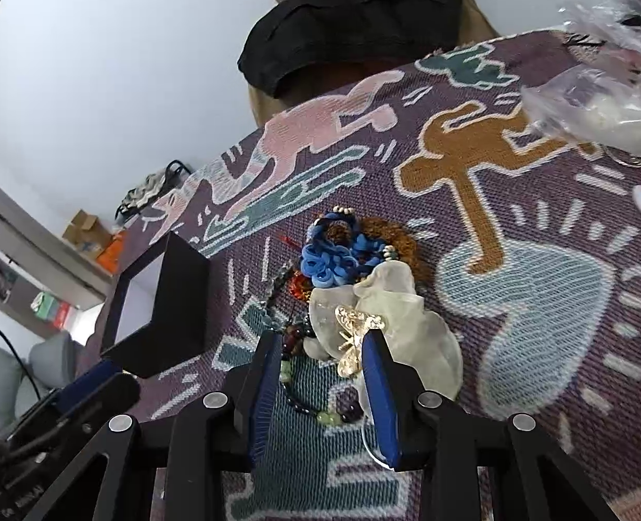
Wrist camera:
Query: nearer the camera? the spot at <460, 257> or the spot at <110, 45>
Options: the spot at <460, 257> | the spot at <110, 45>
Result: the spot at <460, 257>
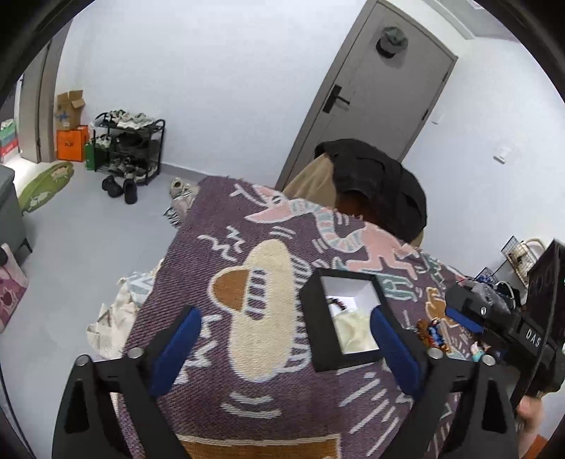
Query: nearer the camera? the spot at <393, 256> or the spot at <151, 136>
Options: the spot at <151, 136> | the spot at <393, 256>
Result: the spot at <393, 256>
